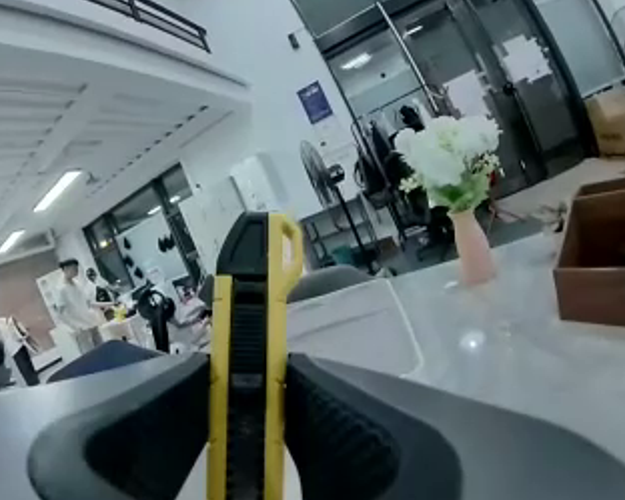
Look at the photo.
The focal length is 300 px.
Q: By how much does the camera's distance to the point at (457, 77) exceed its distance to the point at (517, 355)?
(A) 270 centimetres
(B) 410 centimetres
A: (A)
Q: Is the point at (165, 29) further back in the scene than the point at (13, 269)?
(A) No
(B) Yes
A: (A)
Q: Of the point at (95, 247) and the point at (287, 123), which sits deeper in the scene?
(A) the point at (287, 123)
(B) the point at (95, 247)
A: (B)
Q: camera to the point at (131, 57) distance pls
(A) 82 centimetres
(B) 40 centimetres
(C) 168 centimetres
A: (C)
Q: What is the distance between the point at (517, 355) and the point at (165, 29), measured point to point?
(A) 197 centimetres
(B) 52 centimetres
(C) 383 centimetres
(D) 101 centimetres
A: (C)
